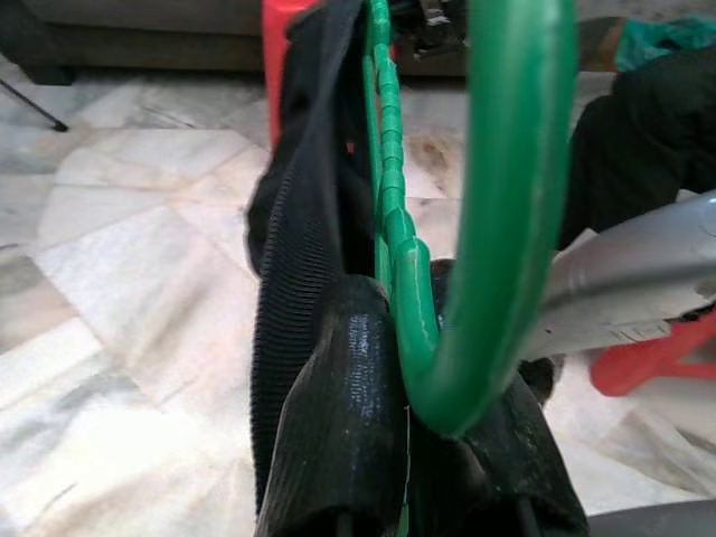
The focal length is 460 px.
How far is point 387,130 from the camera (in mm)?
118

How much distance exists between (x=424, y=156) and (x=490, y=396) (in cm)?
124.3

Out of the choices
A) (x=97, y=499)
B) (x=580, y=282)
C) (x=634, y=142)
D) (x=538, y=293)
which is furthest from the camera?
(x=97, y=499)

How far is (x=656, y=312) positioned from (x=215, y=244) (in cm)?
87.3

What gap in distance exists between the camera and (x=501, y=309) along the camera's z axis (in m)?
0.060

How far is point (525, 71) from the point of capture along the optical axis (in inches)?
2.00

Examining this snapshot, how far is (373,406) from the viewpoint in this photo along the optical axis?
0.213 ft

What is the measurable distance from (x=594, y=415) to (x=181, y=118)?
1250 mm

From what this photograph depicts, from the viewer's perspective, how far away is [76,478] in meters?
0.739

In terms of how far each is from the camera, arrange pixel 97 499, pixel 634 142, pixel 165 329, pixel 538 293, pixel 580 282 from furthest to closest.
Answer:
pixel 165 329 → pixel 97 499 → pixel 634 142 → pixel 580 282 → pixel 538 293

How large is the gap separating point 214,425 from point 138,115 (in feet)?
3.030

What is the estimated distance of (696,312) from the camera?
330 millimetres

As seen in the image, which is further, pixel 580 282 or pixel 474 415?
pixel 580 282

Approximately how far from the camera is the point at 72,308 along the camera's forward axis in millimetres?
915

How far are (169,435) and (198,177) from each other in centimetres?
63.3

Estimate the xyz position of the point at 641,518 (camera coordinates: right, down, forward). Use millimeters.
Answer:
(131, 117, 210)

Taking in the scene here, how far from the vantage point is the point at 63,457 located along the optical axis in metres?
0.757

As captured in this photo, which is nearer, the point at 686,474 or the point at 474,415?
the point at 474,415

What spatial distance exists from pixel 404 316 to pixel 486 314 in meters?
0.012

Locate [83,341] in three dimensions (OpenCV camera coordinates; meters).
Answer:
(-0.544, 0.144, 0.875)

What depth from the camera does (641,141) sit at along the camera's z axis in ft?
1.874

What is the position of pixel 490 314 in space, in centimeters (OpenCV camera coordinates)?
(1.8, 0.6, 6.2)

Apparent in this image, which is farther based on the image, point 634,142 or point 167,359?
point 167,359
